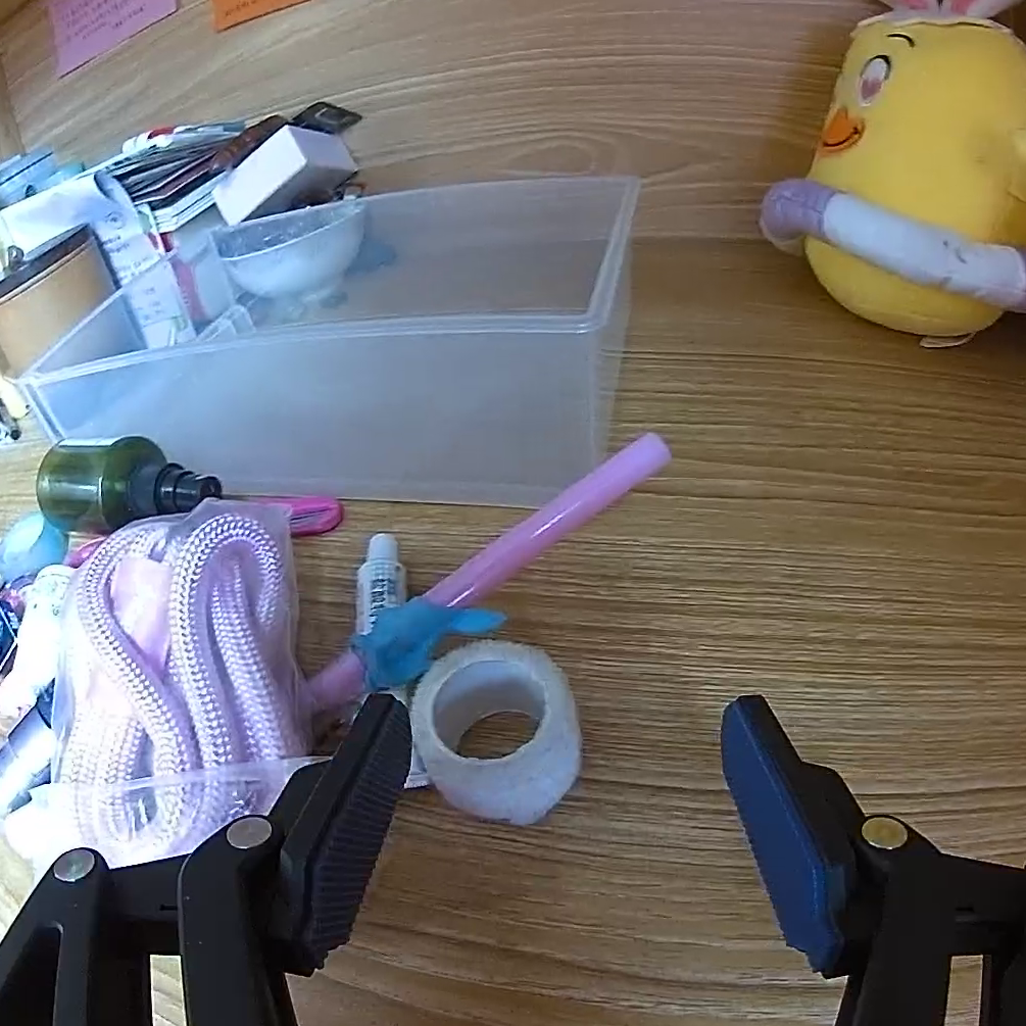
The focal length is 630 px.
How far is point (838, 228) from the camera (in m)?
0.215
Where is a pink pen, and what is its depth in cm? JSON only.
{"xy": [644, 458], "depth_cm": 15.7}
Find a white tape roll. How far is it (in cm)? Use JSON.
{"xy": [485, 679], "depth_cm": 14.8}
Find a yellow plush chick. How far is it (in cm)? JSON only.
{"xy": [939, 131], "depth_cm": 18.0}
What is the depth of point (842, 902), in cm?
6.1
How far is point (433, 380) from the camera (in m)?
0.176
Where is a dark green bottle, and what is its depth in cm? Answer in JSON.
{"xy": [89, 486], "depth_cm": 18.9}
